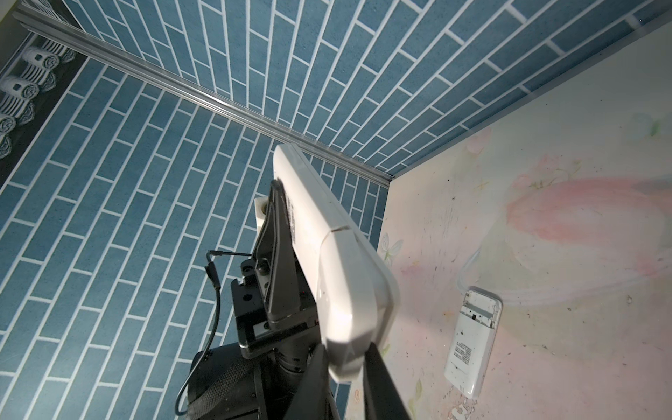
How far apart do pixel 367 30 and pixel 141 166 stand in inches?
22.87

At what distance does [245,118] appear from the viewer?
0.66 m

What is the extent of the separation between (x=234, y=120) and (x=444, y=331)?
27.54 inches

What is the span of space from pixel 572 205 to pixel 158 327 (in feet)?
2.55

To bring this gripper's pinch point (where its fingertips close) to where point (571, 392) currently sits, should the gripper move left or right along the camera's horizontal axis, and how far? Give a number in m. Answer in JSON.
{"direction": "right", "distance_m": 0.234}

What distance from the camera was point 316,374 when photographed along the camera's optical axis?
7.6cm

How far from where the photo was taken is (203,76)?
1.912 ft

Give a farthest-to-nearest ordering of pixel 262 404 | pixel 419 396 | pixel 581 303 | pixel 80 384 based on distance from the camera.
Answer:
pixel 80 384 → pixel 419 396 → pixel 581 303 → pixel 262 404

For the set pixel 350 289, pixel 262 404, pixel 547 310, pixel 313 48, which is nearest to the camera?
pixel 350 289

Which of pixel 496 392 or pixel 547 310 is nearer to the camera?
pixel 547 310

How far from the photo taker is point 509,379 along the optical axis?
0.959ft

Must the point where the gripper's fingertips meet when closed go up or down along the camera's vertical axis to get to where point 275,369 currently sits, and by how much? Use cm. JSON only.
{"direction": "down", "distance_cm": 8.5}

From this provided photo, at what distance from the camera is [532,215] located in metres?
0.33

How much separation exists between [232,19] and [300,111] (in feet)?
0.73

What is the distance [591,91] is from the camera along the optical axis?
1.010 feet

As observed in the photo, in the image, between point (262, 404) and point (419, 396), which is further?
point (419, 396)

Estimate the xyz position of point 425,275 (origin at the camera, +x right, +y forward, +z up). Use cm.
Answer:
(17.0, 48.5, -10.6)

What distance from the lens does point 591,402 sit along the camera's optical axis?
0.735ft

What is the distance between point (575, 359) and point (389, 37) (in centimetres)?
46.7

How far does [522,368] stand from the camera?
283mm

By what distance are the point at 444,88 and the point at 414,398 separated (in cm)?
53.1

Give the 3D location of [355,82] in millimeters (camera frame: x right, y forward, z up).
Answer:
(29, 484, 264)

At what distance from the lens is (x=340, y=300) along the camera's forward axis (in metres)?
0.08

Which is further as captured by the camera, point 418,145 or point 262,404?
point 418,145

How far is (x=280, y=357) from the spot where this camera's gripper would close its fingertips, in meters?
0.14

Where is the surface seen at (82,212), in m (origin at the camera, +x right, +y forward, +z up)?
(-0.565, 0.515, 0.016)

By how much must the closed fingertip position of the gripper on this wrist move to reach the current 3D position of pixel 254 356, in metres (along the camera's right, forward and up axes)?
(-0.060, 0.071, -0.038)
